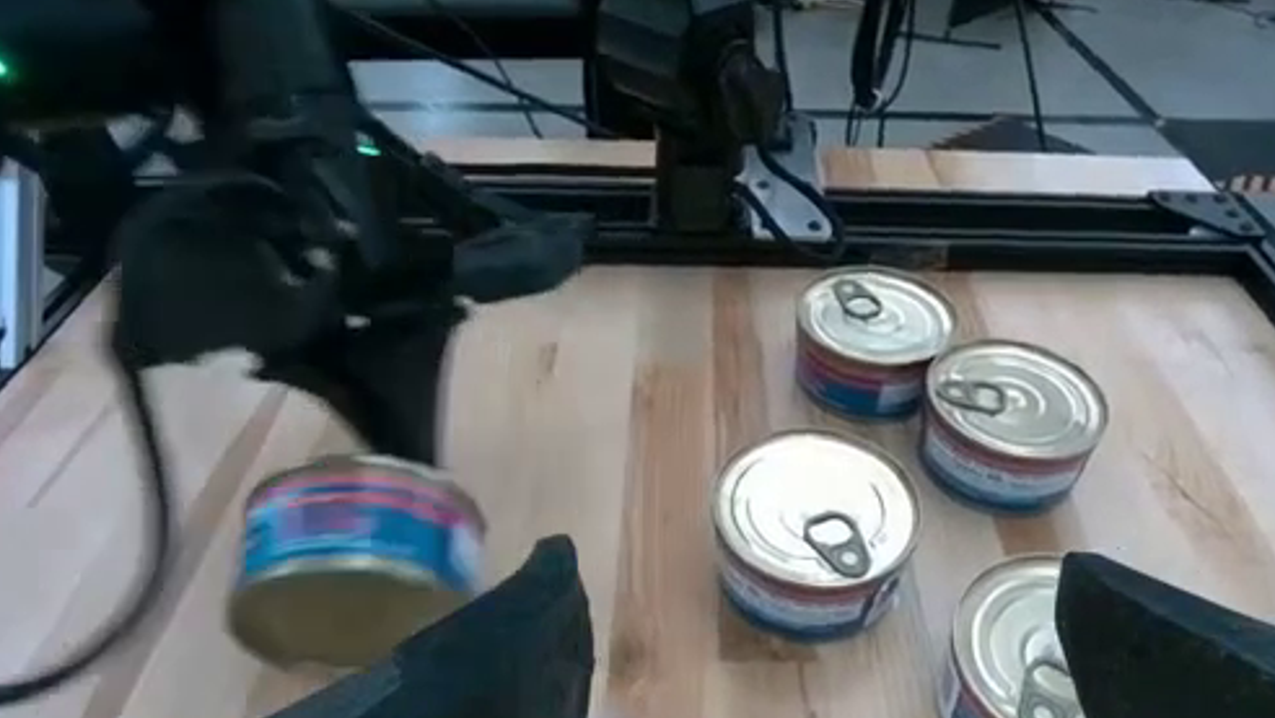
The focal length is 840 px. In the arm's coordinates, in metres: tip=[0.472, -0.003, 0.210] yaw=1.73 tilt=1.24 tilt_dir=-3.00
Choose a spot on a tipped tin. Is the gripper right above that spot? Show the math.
Tipped tin: at (358, 563)
Going straight down, the gripper lands: below the picture
Error right in the picture ≈ -0.125 m
Error up in the picture ≈ 0.096 m
Picture right, in the arm's axes = (cos(yaw), sin(yaw)) = (cos(1.73), sin(1.73)) = (-0.159, 0.987)
Picture up, in the arm's axes = (-sin(yaw), cos(yaw)) = (-0.987, -0.159)
Move = error right × picture right + error up × picture up = -0.125 × (-0.159, 0.987) + 0.096 × (-0.987, -0.159) = (-0.075, -0.139) m
Goal = tip + move = (0.472, -0.003) + (-0.075, -0.139) = (0.397, -0.142) m
Distance to move = √((-0.075)² + (-0.139)²) = 0.158 m
Lined up (within 0.02 m)? 0.158 ≥ 0.02, so no
